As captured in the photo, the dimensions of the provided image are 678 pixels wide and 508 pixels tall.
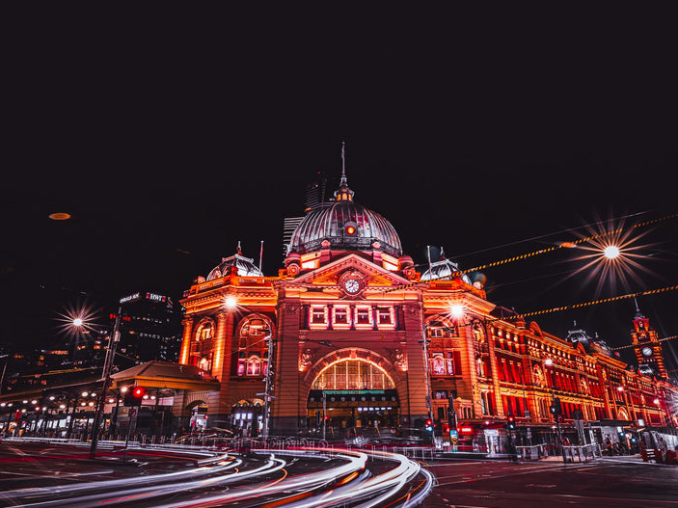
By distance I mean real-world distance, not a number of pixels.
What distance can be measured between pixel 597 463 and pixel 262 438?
2680 centimetres

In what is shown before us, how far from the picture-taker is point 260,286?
184 ft

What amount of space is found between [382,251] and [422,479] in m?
50.3

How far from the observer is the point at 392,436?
42837mm

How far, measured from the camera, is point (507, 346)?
2598 inches

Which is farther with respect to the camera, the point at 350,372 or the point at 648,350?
the point at 648,350

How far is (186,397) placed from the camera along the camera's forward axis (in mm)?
52339

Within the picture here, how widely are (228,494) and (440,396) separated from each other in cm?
4422

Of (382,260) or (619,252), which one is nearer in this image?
(619,252)

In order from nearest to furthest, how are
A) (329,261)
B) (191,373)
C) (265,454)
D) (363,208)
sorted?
1. (265,454)
2. (191,373)
3. (329,261)
4. (363,208)

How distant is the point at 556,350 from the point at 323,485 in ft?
258

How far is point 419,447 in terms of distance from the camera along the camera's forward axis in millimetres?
33920

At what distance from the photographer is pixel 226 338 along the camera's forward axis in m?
53.3

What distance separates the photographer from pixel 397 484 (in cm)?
1278

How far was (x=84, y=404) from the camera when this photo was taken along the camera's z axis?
69.9 meters

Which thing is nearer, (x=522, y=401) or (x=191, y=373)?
(x=191, y=373)

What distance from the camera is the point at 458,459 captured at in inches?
1184

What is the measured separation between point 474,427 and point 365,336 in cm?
1585

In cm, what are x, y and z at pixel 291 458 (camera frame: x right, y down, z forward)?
(-272, 1181, 2447)

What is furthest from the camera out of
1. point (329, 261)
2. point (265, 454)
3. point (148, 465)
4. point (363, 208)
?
point (363, 208)

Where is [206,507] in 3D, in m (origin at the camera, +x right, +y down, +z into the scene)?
(-2.87, 5.52, 9.19)

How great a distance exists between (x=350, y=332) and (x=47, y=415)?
6363cm

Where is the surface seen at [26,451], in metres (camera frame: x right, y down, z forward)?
(-19.51, 12.41, 26.62)
